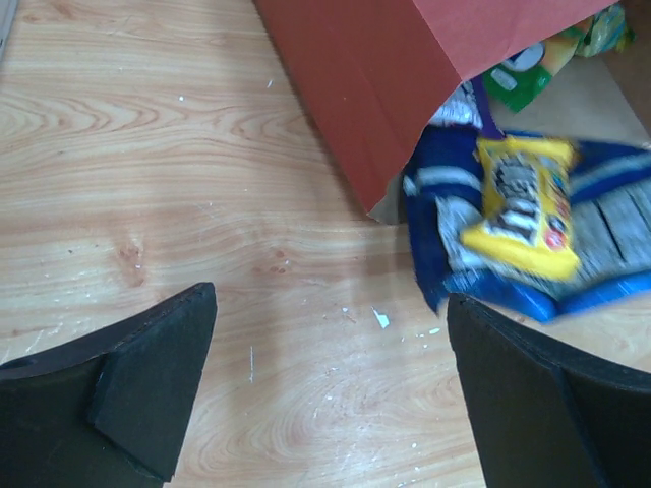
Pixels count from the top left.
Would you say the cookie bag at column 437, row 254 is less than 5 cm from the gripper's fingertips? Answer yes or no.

No.

